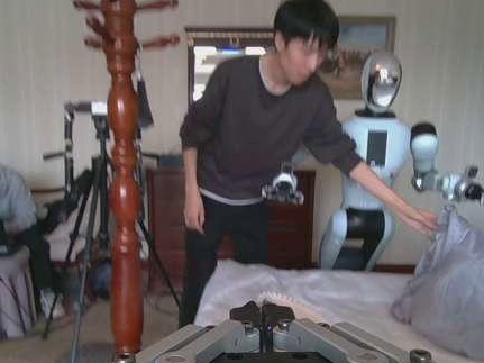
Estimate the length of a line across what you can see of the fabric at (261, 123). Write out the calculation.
Actual size ≈ 57.5 cm
Opposite edges: (182, 144), (333, 105)
Size in the image = √((333 - 182)² + (144 - 105)²) = 156 px
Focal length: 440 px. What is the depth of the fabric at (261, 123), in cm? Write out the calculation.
Distance = focal length × actual size / size in the image = 440 × 57.5 / 156 = 162.2 cm
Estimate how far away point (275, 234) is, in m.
3.152
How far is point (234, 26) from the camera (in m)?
3.279
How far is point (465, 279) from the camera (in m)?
1.240
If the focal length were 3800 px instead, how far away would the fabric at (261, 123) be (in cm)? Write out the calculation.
Distance = focal length × actual size / size in the image = 3800 × 57.5 / 156 = 1400.6 cm
